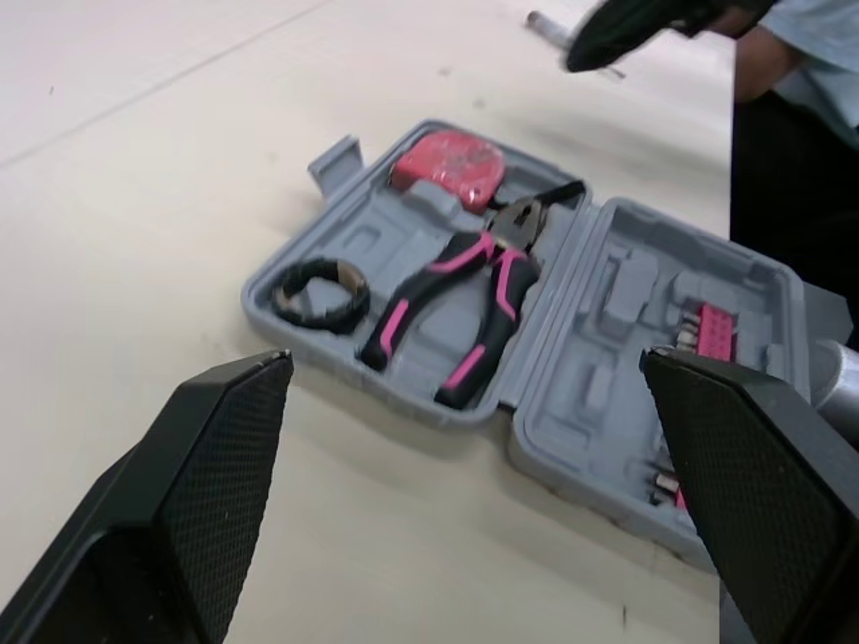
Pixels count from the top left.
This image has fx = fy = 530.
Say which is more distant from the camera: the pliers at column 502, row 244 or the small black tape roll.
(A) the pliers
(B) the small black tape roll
(A) the pliers
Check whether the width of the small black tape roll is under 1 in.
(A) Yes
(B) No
(B) No
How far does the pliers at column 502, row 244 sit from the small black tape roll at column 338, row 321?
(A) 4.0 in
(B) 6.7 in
(A) 4.0 in
